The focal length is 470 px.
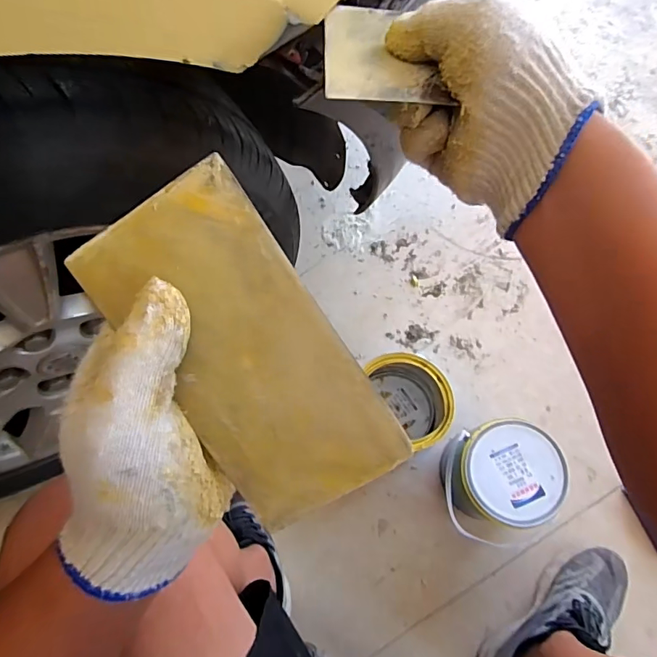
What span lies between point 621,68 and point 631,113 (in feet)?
0.386

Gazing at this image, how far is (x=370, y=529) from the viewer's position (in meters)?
0.785

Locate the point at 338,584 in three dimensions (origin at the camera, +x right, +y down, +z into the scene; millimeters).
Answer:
(16, 419, 767)

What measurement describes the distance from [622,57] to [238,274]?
1.289 m

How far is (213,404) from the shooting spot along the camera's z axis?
8.60 inches

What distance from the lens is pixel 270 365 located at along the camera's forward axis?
0.210 metres

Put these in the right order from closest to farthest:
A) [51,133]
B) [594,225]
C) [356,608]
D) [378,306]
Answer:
[594,225]
[51,133]
[356,608]
[378,306]

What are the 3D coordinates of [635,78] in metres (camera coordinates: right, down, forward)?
(0.701, -0.570, 1.072)

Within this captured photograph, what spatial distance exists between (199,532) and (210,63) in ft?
0.881

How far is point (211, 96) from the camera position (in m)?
0.441

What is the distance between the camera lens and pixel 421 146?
0.274 metres

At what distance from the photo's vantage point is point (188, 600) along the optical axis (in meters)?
0.347

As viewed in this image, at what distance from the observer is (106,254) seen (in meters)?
0.204

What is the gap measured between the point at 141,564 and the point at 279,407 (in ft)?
0.313

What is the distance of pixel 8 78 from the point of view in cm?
29.9

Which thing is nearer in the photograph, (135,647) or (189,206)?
(189,206)

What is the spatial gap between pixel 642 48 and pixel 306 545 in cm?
131.6

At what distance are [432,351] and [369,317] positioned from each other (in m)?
0.136

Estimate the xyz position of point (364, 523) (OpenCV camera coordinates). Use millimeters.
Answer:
(60, 326, 786)

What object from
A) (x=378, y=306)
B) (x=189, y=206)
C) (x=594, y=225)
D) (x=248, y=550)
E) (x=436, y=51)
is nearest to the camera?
(x=189, y=206)

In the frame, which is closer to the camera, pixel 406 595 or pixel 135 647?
pixel 135 647

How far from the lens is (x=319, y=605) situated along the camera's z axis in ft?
2.484

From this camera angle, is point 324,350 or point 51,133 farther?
point 51,133
